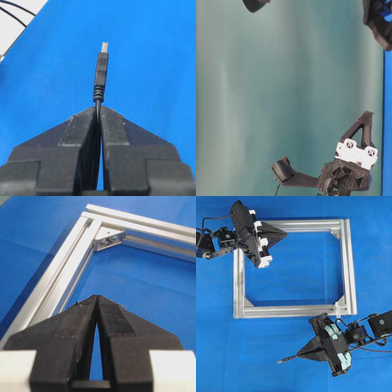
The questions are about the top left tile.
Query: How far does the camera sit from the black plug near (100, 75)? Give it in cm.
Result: 16.1
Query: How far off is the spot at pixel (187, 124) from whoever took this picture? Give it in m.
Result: 0.249
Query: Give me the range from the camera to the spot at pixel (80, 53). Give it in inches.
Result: 11.2
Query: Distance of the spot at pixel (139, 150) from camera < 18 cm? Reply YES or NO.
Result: YES
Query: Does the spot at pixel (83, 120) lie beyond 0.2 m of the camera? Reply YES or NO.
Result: NO
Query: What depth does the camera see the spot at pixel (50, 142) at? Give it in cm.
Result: 8.3
